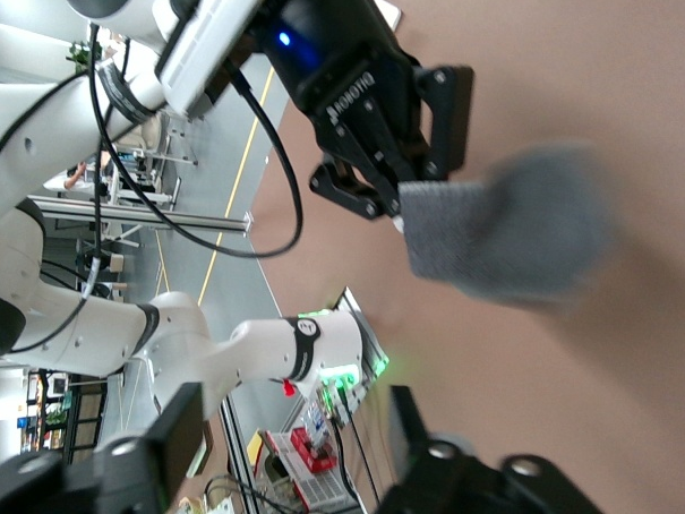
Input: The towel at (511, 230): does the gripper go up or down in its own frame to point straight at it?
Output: Up.
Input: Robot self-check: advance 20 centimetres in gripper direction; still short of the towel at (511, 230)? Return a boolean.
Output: False
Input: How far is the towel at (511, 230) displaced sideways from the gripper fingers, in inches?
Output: 5.0 inches to the right.
